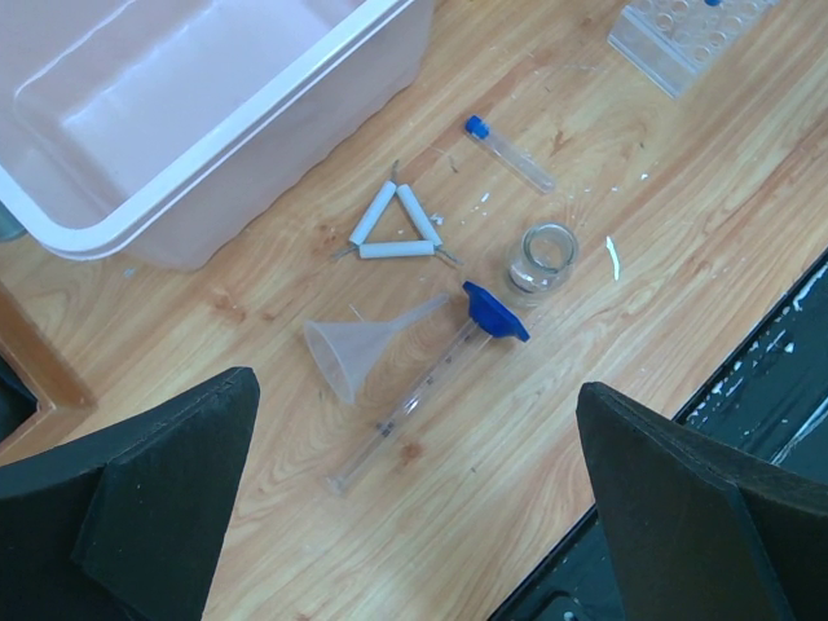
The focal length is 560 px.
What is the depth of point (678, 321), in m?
0.413
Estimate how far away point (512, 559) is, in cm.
38.2
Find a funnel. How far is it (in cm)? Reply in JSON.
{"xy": [339, 356], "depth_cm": 35.5}
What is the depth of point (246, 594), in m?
0.376
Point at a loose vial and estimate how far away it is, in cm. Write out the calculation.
Location: (510, 154)
Edges: (467, 121), (553, 188)
Size in pixels = √((553 - 467)² + (188 - 121)²) = 109 px
True size ≈ 8.3 cm
Distance = focal length × true size / size in pixels = 560 × 8.3 / 109 = 42.6 cm
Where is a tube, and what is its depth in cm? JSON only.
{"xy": [408, 412], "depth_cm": 39.8}
